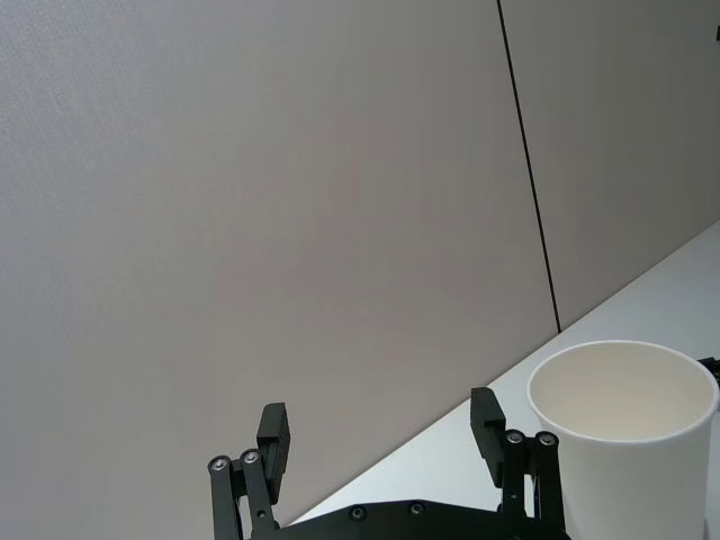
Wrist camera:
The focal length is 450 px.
**Compare the depth of pixel (498, 494) and pixel (546, 111). Which is farther?
(1) pixel (498, 494)
(2) pixel (546, 111)**
(2) pixel (546, 111)

**distance from camera to pixel (108, 169)?
(1) 0.273 meters
(2) 0.445 meters**
(1) 0.273 meters

**Range to pixel (165, 187)?
(1) 0.131 meters
(2) 0.290 meters
(3) 0.195 meters**
(2) 0.290 meters

**By how much does the camera's distance to pixel (703, 248) exceed its distance to pixel (285, 122)?
(1) 0.091 meters
(2) 0.162 meters
(3) 0.504 meters
(4) 0.285 meters**
(4) 0.285 meters

**camera to pixel (194, 350) distance pls
(1) 0.182 meters
(2) 0.311 meters**
(2) 0.311 meters

**Checking: how far is pixel (703, 248) from pixel (498, 494)?
(1) 0.499 meters
(2) 1.081 meters**
(1) 0.499 meters

